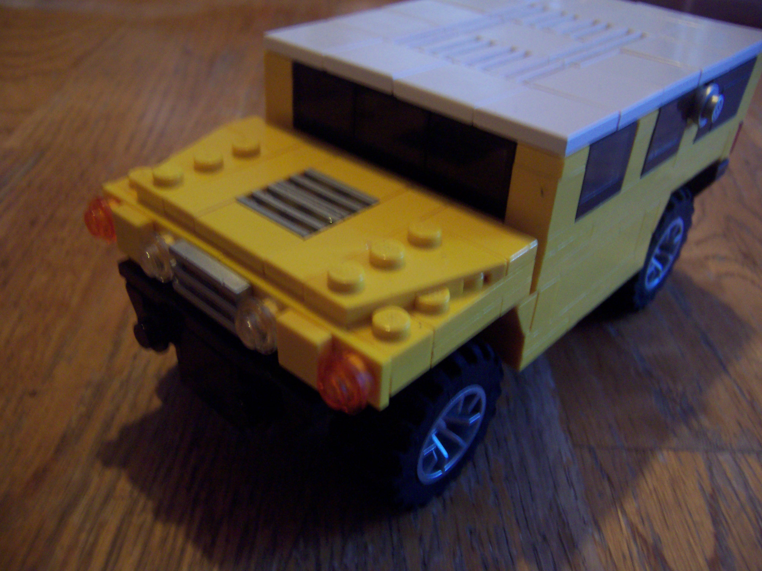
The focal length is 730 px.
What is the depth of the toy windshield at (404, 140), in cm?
12.5
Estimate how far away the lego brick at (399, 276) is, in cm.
9.9
